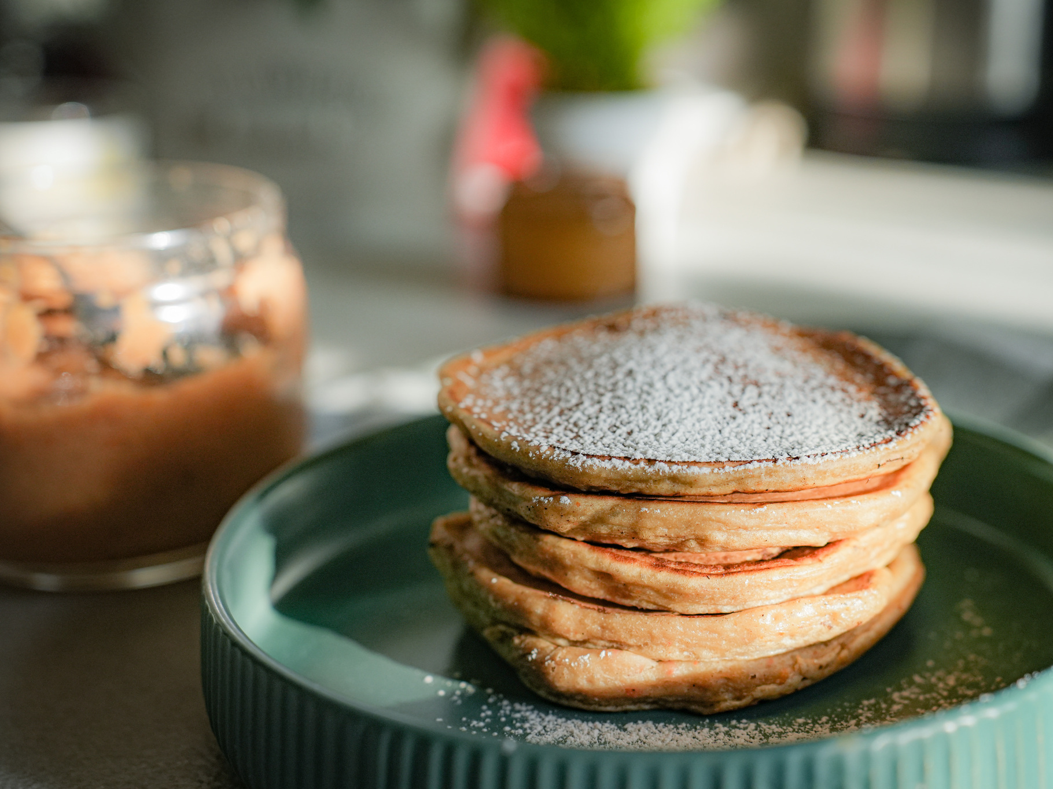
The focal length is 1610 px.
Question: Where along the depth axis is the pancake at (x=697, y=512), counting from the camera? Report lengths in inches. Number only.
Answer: 12.5

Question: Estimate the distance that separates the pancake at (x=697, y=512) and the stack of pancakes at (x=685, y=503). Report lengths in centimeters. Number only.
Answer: 0.3

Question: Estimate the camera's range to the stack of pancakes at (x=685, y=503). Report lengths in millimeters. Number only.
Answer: 318

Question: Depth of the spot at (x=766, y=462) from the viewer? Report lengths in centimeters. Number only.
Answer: 31.4

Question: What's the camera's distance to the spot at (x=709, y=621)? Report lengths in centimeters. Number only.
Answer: 32.4

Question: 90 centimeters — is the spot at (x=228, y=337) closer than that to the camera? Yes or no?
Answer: Yes.

